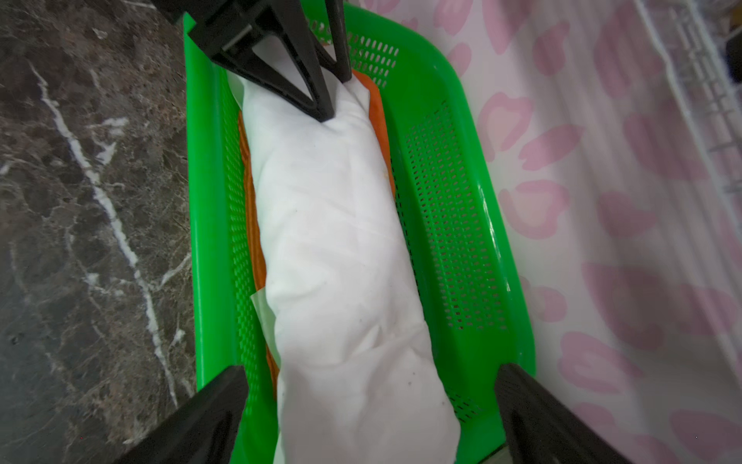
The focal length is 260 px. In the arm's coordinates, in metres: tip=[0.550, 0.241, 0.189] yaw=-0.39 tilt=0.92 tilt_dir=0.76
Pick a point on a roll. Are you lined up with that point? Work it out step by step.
Roll: at (333, 241)
Going straight down, the gripper lands at: (332, 368)
Gap right in the image ≈ -0.002 m
Gap up in the image ≈ 0.062 m
Image right, in the arm's axes = (cos(yaw), sin(yaw)) = (cos(-0.39), sin(-0.39)) = (0.925, -0.380)
Image up, in the arm's axes = (-sin(yaw), cos(yaw)) = (0.380, 0.925)
Move = gap right · image right + gap up · image up = -0.002 · (0.925, -0.380) + 0.062 · (0.380, 0.925) = (0.022, 0.058) m
Target = tip + move = (0.550, 0.241) + (0.022, 0.058) = (0.572, 0.299) m
Distance to move = √(0.022² + 0.058²) = 0.062 m
Lined up (within 0.02 m)? 0.062 ≥ 0.02, so no
